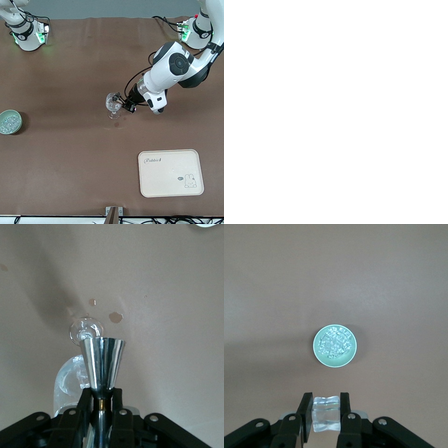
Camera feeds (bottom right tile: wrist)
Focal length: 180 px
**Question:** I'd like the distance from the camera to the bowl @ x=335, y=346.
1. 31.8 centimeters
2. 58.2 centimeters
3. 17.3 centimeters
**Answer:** 2.

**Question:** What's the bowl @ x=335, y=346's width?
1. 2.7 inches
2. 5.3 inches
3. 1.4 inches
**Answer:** 2.

